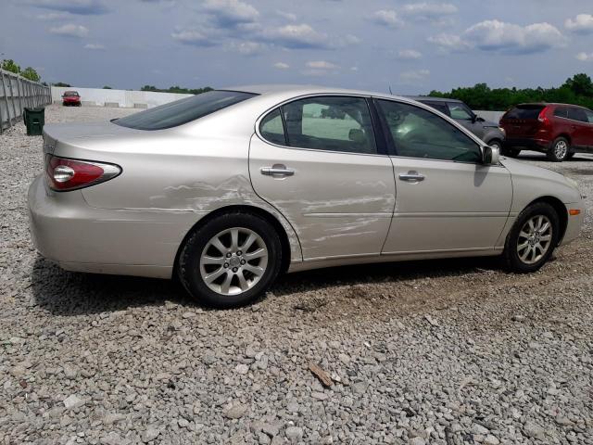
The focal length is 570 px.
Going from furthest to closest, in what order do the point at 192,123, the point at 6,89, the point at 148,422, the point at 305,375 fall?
the point at 6,89, the point at 192,123, the point at 305,375, the point at 148,422

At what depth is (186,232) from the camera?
149 inches

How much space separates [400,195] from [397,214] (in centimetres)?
16

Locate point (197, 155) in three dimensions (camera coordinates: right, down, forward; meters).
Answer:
(-0.65, -0.44, 3.77)

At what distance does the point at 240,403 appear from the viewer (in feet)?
9.91

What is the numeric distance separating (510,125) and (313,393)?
15.7 metres

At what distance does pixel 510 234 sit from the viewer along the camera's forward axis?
17.2 feet

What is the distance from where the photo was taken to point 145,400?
298cm

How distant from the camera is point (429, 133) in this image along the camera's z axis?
4.84m

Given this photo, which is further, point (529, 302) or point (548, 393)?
point (529, 302)

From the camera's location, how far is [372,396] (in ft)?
10.4

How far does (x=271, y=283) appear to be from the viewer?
13.7ft

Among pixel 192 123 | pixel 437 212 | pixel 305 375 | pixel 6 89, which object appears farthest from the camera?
pixel 6 89

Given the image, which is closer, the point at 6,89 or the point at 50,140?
the point at 50,140

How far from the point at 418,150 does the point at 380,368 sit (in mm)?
1987

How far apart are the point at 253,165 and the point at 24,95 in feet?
74.5

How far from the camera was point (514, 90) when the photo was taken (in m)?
45.6

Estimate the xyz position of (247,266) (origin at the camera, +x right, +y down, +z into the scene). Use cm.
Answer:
(-34, 31, 403)

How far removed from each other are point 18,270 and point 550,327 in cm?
414

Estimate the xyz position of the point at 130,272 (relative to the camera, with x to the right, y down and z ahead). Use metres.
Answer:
(-1.10, 0.33, 3.79)

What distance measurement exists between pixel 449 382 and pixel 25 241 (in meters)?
4.08

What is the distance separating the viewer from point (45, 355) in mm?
3363
